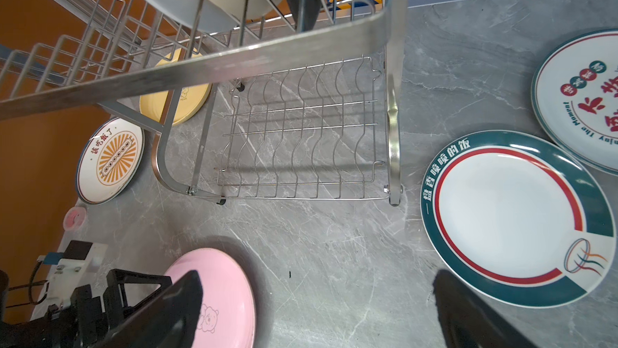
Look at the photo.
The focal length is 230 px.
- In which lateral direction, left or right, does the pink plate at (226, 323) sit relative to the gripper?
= left
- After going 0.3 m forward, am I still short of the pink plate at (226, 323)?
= nope
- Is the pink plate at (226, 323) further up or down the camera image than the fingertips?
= down
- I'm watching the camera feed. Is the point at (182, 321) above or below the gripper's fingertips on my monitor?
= below
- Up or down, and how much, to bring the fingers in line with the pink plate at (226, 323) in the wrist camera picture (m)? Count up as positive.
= -0.311
